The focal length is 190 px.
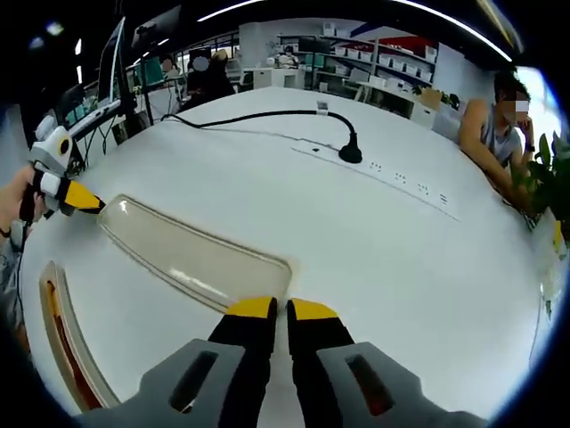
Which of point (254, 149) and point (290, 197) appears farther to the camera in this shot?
point (254, 149)

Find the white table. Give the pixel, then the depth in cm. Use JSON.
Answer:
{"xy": [267, 192], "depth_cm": 20.4}

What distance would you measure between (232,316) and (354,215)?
0.494 feet

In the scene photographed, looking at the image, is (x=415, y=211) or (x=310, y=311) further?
(x=415, y=211)

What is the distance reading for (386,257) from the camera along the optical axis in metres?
0.15

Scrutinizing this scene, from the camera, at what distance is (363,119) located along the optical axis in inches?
17.64

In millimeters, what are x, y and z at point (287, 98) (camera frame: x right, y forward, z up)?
(16, 567, 398)

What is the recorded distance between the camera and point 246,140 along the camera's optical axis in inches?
11.78

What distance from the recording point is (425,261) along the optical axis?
14.2 centimetres

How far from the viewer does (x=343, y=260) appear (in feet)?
0.48

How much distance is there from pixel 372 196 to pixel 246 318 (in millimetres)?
192

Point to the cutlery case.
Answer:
(67, 343)

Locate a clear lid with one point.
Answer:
(191, 252)

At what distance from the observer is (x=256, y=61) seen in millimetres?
3773

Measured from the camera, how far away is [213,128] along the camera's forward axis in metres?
0.34

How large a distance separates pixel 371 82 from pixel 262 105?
2.54m

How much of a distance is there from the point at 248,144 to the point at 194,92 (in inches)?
79.65

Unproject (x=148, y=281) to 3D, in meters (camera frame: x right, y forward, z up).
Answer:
(-0.114, 0.122, -0.058)

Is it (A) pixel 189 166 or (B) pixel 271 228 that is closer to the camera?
(B) pixel 271 228

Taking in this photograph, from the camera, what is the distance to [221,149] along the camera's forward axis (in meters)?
0.28
